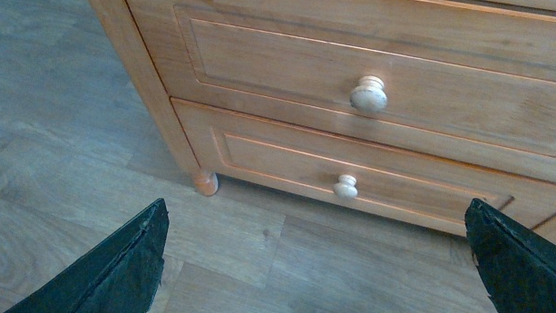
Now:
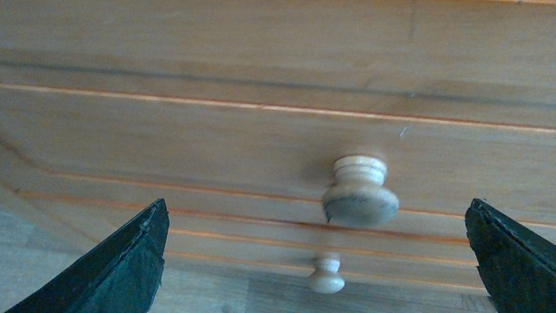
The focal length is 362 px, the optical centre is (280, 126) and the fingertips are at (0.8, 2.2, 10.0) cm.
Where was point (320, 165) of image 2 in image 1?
[352, 81]
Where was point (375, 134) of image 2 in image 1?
[378, 62]
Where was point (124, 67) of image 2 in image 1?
[274, 17]
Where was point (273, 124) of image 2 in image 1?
[332, 53]
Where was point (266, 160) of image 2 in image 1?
[326, 76]
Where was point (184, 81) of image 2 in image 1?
[298, 26]
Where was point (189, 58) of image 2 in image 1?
[304, 15]
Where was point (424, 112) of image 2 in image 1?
[399, 51]
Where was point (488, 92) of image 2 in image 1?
[424, 41]
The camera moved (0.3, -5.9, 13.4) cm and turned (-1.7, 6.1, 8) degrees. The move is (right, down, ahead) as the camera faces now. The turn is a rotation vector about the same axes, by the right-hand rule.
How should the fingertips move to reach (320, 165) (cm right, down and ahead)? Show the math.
In image 1: (352, 81)
Lens distortion: small
Without the rotation = (352, 81) rotated by (1.7, -6.1, -8) degrees = (305, 64)
Disparity in y = 64 - 165 = -101 px
Pixels from centre = 64 - 126 = -62 px
Depth = (focal length · move down - pixels from centre · move ahead) / disparity = (362 · (-5.9) - (-62) · 13.4) / (-101) = (-2135.8 - (-830.8)) / (-101) = -1305 / (-101) = 12.9 cm
Right of the camera = (x - centre x) · depth / focal length = (320 - 280) · 12.9 / 362 = 1.4 cm
Down from the camera = (y - centre y) · depth / focal length = (165 - 126) · 12.9 / 362 = 1.4 cm
Offset = (right, down, depth) - fingertips = (1.4, 1.4, 12.9) - (0.8, 2.2, 10.0) = (0.6, -0.8, 2.9) cm
Is that point where the fingertips would close? no
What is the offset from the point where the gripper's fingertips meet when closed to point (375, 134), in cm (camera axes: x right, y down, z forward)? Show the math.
In image 1: (378, 62)
Lens distortion: small
Without the rotation = (378, 62) rotated by (1.7, -6.1, -8) degrees = (328, 42)
Disparity in y = 42 - 134 = -92 px
Pixels from centre = 42 - 126 = -84 px
Depth = (focal length · move down - pixels from centre · move ahead) / disparity = (362 · (-5.9) - (-84) · 13.4) / (-92) = (-2135.8 - (-1125.6)) / (-92) = -1010.2 / (-92) = 11.0 cm
Right of the camera = (x - centre x) · depth / focal length = (375 - 280) · 11.0 / 362 = 2.9 cm
Down from the camera = (y - centre y) · depth / focal length = (134 - 126) · 11.0 / 362 = 0.2 cm
Offset = (right, down, depth) - fingertips = (2.9, 0.2, 11.0) - (0.8, 2.2, 10.0) = (2.1, -2.0, 1.0) cm
Is that point where the fingertips would close? no
